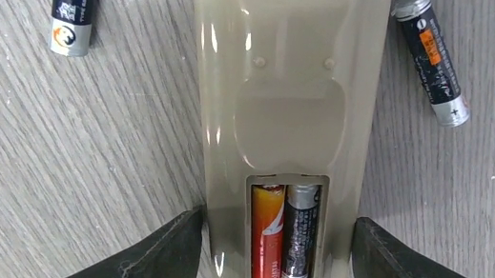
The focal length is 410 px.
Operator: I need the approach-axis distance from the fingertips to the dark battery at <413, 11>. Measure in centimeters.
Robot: It's 2.2 centimeters.
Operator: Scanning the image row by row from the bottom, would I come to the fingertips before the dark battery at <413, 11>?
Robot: Yes.
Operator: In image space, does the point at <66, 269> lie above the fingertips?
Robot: No.
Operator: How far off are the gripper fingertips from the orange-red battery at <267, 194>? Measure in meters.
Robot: Around 0.029 meters, I'd say.
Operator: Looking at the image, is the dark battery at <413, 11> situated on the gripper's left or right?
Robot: Going by the photo, right.
